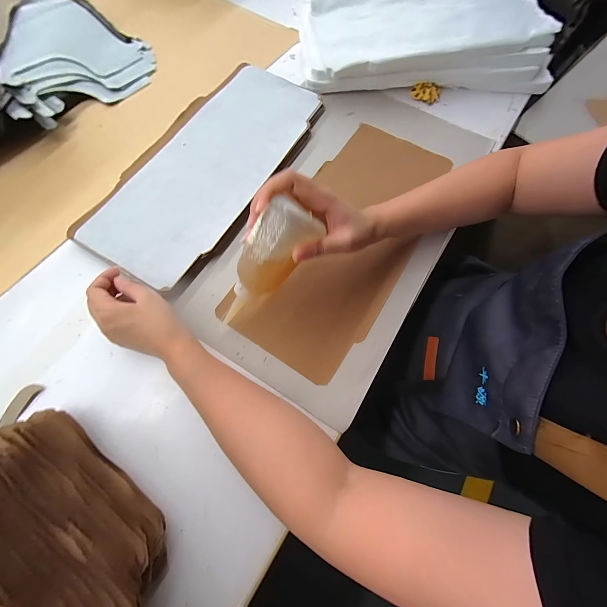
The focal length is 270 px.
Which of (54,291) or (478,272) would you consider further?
(478,272)

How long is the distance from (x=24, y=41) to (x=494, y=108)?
82.6cm

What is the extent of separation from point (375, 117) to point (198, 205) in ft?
1.148

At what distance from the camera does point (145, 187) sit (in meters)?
0.376

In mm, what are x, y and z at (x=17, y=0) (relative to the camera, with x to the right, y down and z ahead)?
(-535, -568, 500)

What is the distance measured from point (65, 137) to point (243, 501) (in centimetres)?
60.7

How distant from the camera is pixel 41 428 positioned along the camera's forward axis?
10.16 inches

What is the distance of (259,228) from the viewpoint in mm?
257

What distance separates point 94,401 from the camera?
0.313 m

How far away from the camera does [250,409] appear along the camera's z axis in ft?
0.887

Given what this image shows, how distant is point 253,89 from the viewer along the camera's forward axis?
46.2cm

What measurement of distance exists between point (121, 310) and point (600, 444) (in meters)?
0.415

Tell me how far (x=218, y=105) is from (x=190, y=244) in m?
0.256

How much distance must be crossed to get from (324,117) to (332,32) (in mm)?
130

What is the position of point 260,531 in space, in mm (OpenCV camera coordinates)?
(-45, 237, 277)

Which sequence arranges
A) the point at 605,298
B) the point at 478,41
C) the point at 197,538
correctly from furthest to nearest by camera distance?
the point at 478,41, the point at 197,538, the point at 605,298

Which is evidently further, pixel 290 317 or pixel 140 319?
pixel 290 317

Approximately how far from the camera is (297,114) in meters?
0.458

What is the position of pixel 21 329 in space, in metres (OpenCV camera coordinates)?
(-0.355, 0.033, 0.336)

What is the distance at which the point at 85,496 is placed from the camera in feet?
0.762

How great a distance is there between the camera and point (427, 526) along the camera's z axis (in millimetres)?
188

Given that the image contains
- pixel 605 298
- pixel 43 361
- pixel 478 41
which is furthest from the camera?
pixel 478 41

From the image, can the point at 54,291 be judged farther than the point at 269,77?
No
